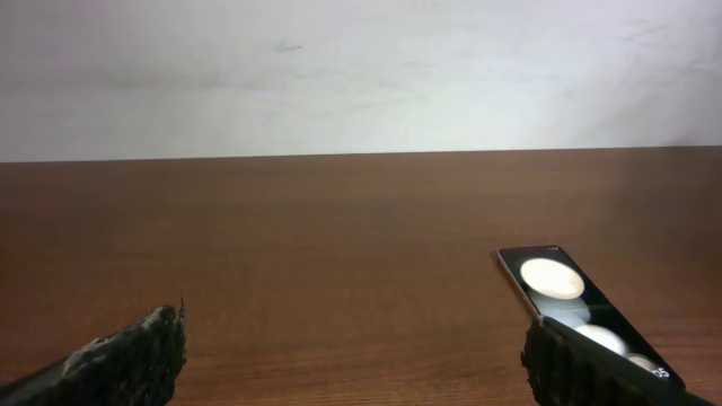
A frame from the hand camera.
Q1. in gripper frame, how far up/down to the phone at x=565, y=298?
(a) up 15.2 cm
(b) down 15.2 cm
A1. b

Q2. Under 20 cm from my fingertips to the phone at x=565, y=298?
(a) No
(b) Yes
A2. a

